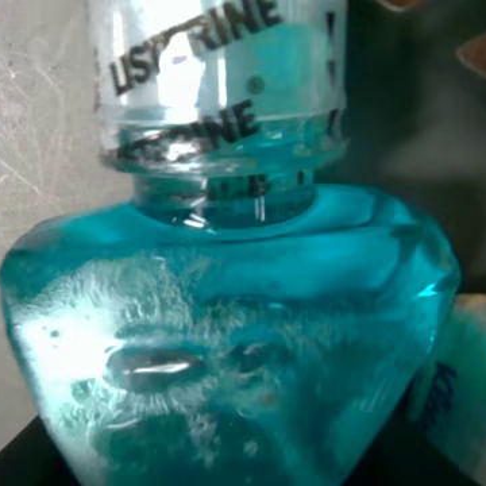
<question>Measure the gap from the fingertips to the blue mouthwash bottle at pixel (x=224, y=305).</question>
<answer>That's about 0.044 metres.</answer>
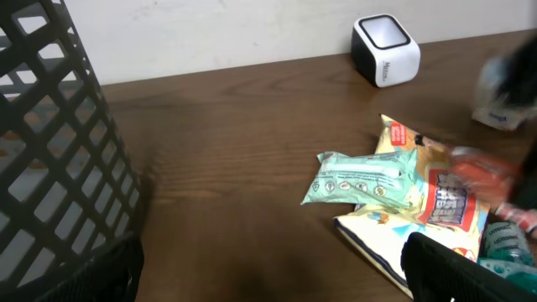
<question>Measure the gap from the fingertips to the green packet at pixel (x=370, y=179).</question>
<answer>That's about 0.217 metres.</answer>
